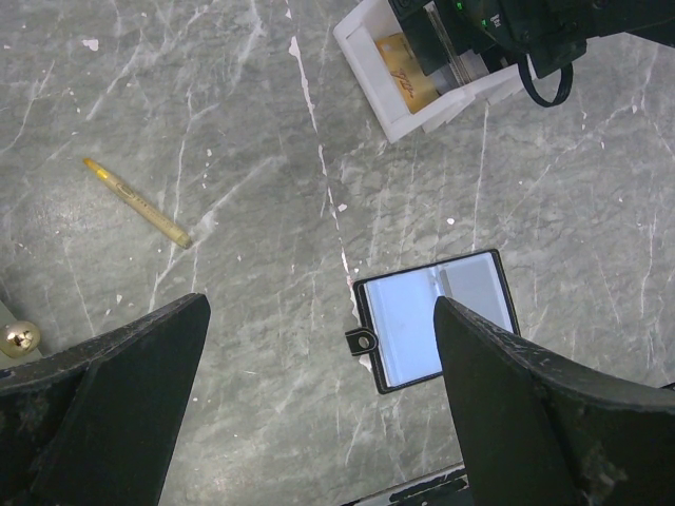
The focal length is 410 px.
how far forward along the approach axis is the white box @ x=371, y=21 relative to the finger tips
About 32.2 cm along the axis.

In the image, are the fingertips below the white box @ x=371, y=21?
Yes.

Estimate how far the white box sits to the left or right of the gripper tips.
I'd say 2.7 cm to the right.

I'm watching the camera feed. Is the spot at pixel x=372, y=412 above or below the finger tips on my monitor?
In the camera image, the spot at pixel x=372, y=412 is below the finger tips.

